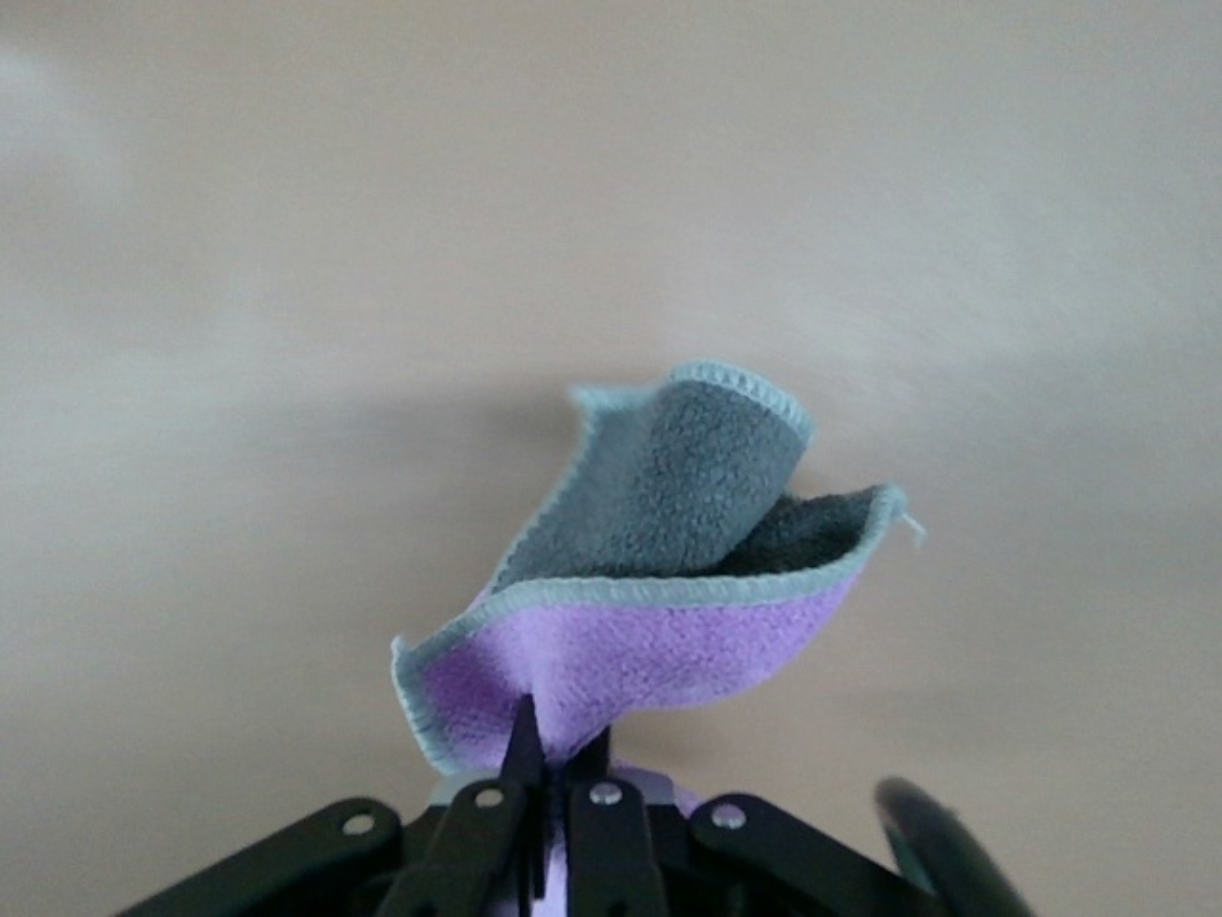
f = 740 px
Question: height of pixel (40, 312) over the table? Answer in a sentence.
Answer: Pixel (40, 312) is 0.0 cm above the table.

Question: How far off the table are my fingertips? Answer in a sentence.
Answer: The fingertips are 18.7 cm off the table.

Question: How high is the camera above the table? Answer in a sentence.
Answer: The camera is 33.9 cm above the table.

